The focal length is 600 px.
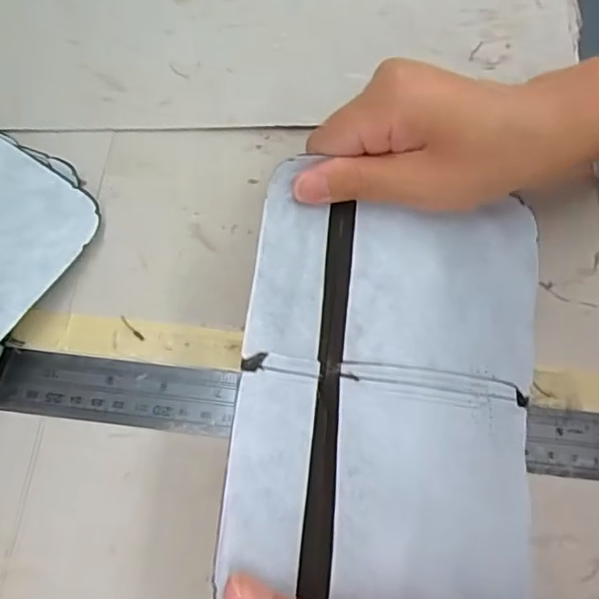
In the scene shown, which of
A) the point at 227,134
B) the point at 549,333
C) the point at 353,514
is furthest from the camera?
the point at 227,134

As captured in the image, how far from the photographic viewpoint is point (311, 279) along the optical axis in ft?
0.840

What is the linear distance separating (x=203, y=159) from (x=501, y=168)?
0.153 m

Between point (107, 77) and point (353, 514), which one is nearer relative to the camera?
point (353, 514)

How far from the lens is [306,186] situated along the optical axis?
0.834 ft

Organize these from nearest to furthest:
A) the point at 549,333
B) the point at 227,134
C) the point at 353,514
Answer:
the point at 353,514 → the point at 549,333 → the point at 227,134

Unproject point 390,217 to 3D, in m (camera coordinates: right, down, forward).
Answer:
(0.040, -0.037, 0.262)

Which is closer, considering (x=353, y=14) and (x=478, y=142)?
(x=478, y=142)

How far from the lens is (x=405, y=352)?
25.1 cm

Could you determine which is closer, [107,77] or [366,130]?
[366,130]

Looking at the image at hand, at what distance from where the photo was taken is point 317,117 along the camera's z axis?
0.314m

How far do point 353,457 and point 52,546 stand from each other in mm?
136

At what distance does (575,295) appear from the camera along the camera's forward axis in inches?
11.35

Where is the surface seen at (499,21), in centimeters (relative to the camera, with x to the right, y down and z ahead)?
(11.4, -15.9, 33.3)

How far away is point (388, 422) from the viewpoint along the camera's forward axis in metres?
0.243

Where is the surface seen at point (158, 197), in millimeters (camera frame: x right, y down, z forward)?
(-73, -53, 309)

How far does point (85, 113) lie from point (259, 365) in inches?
7.11

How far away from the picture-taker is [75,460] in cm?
27.2

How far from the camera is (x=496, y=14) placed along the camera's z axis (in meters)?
0.334

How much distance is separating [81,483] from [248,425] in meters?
0.090

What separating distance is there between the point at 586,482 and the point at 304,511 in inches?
5.02

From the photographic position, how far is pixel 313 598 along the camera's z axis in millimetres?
217

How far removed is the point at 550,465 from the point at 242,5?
29.1 centimetres
